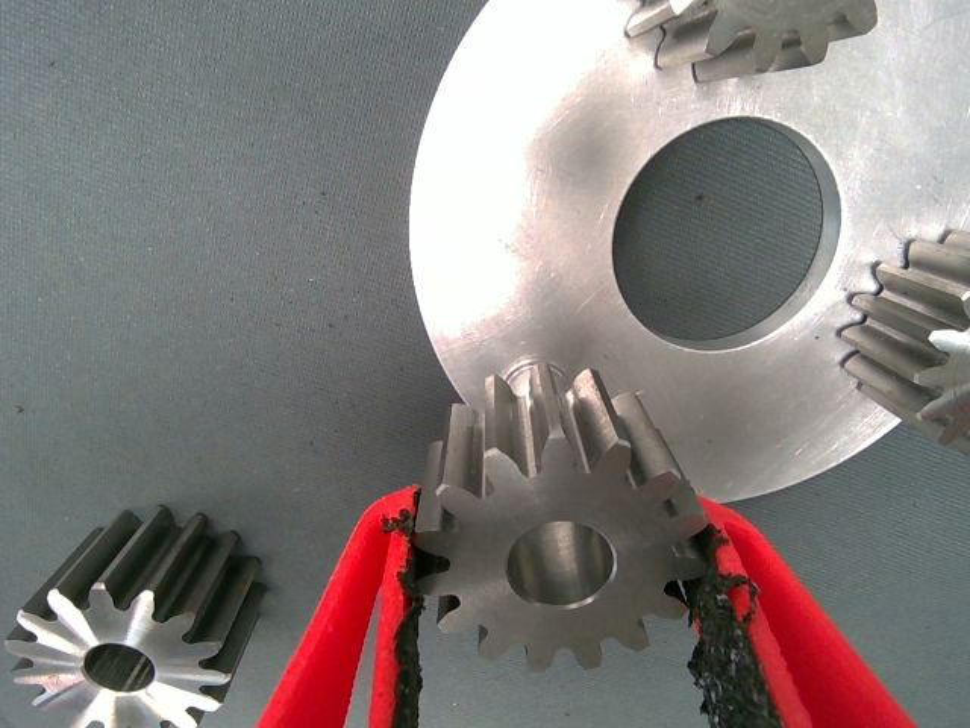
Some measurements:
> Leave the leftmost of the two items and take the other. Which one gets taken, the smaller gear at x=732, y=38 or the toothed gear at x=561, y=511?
the smaller gear
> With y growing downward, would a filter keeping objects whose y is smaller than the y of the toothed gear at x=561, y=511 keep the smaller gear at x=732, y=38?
yes
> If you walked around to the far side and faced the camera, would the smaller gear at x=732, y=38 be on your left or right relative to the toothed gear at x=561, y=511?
left
